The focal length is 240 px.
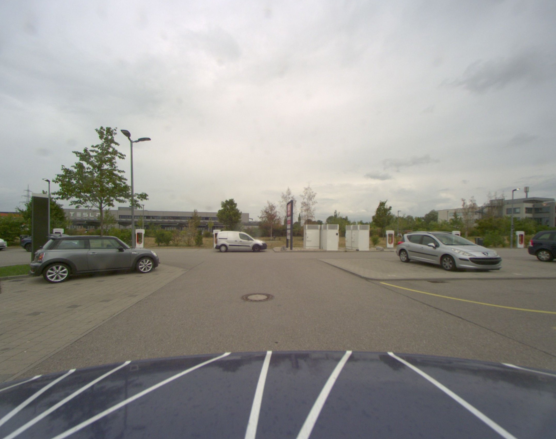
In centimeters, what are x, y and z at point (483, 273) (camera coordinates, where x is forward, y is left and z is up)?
(823, -704, -187)

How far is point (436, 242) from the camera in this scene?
9955mm

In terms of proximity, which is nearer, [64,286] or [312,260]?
[64,286]

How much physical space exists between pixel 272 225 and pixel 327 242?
63.5 ft

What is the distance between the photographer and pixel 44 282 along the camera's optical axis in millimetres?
6412

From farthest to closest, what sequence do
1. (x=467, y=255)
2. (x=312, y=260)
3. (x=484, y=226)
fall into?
(x=484, y=226) → (x=312, y=260) → (x=467, y=255)

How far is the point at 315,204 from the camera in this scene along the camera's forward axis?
40.6 metres

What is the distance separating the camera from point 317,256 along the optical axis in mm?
16209

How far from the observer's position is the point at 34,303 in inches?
208

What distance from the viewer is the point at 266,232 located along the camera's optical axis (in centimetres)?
4453

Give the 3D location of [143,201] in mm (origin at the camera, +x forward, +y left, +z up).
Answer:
(11360, 6563, 875)

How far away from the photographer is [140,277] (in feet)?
27.5

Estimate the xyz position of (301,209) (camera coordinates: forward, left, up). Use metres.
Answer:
(41.08, -4.06, 1.56)

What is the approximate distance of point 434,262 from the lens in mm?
9713

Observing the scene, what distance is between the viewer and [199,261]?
13154mm

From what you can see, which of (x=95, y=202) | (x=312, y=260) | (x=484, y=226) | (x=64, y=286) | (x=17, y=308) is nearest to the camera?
(x=17, y=308)

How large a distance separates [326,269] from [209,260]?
269 inches

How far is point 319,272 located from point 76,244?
27.8 feet

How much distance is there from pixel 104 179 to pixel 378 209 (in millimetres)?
32168

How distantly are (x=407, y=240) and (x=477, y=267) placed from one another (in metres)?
3.45

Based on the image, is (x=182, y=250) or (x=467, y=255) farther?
(x=182, y=250)

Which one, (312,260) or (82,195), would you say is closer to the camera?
(82,195)

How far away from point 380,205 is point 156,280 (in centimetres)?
3148
